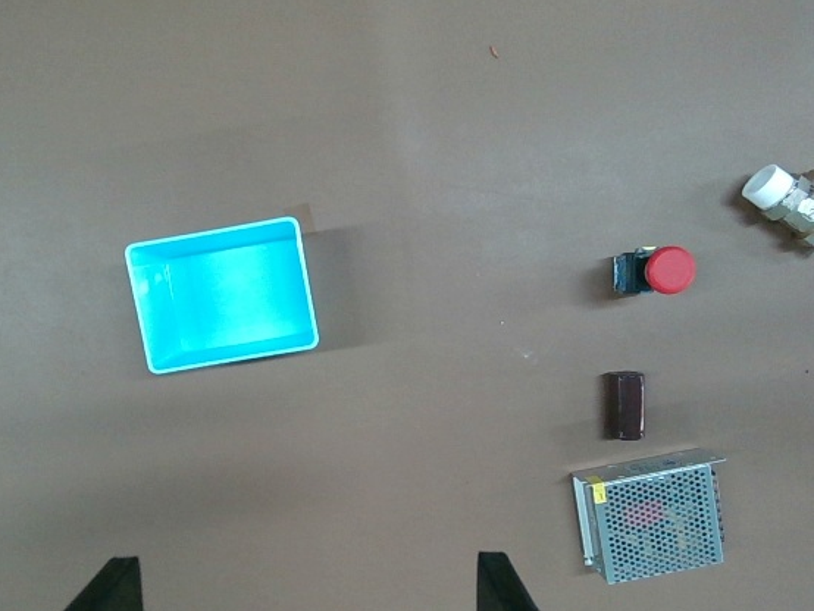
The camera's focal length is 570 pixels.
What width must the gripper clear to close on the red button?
4.1 cm
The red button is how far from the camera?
45.6 cm
